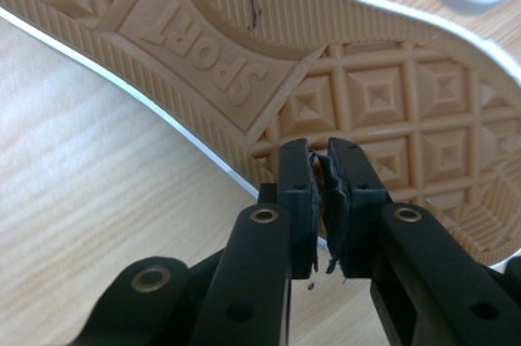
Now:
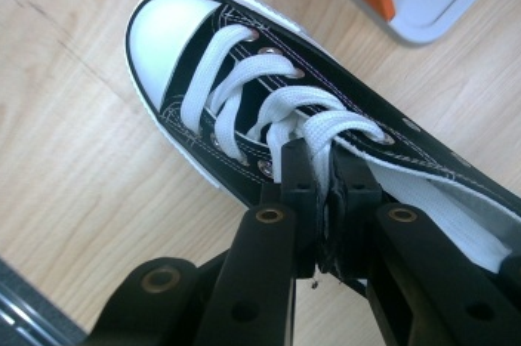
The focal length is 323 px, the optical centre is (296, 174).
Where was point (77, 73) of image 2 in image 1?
out of view
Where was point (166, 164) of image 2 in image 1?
[103, 94]
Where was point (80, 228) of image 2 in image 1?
out of view
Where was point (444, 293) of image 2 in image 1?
on the gripper
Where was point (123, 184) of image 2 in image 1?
[27, 109]
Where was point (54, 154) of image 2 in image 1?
out of view
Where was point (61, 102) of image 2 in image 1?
out of view
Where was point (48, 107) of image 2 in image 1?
out of view
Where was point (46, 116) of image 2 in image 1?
out of view
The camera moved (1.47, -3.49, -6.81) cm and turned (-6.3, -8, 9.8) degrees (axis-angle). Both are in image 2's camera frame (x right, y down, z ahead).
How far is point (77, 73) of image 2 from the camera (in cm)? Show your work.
Match in image 1: out of view, so can't triangulate
Depth ≈ 22.6 cm
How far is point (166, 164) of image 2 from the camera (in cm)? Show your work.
Match in image 1: (103, 94)
Lens distortion: small
Corrected for the turn = (103, 94) rotated by (6.3, 8, -9.8) degrees = (143, 92)
Parallax in y = 92 − 164 = -72 px
Pixels from centre = 92 − 174 = -82 px
Depth = (focal length × move down − pixels from centre × move ahead) ÷ parallax = (323 × (-3.49) − (-82) × (-6.81)) ÷ (-72) = (-1127.27 − 558.42) ÷ (-72) = -1685.69 ÷ (-72) = 23.4 cm
